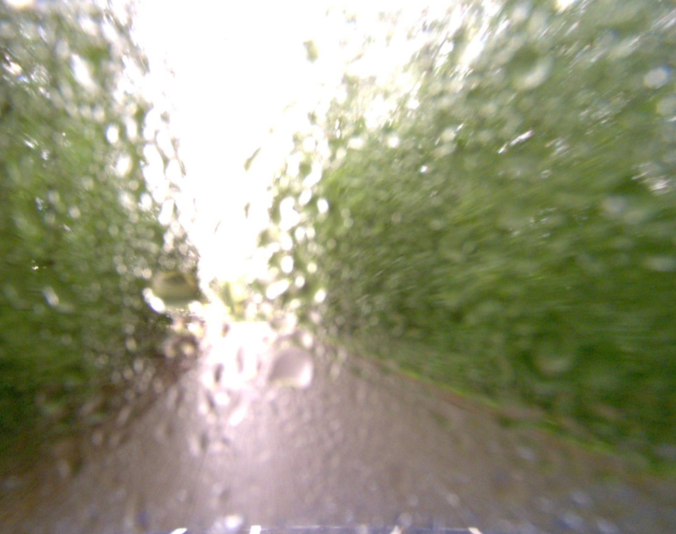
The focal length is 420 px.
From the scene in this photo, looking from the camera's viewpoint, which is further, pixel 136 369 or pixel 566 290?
pixel 136 369

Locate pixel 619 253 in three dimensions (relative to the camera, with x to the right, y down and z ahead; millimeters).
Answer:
(2960, -112, 5358)

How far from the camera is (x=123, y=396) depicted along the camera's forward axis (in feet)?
24.6

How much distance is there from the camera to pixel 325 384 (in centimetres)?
870

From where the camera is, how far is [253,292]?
218 ft

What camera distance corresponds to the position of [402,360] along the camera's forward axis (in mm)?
11312

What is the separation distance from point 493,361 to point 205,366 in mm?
7320

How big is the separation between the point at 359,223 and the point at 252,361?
7232 mm

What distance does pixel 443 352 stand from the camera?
10.3m

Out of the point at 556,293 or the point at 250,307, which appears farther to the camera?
the point at 250,307

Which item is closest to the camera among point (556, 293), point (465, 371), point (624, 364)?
point (624, 364)

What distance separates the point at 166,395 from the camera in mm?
7668

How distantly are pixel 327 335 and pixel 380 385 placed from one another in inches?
531

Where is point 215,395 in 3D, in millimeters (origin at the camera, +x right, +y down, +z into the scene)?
(-2363, 2426, 7596)

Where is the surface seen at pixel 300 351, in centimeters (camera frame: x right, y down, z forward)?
(-141, 296, 1469)

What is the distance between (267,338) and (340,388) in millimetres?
12485

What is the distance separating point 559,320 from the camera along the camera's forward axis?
6928 millimetres

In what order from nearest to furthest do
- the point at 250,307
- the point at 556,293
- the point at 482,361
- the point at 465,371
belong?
1. the point at 556,293
2. the point at 482,361
3. the point at 465,371
4. the point at 250,307

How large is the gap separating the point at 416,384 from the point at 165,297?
8.57 m

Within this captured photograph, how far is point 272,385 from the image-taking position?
8.65 m

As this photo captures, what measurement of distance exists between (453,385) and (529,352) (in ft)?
6.26

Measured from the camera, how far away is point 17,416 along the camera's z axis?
4453 millimetres

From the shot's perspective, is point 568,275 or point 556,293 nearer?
point 568,275
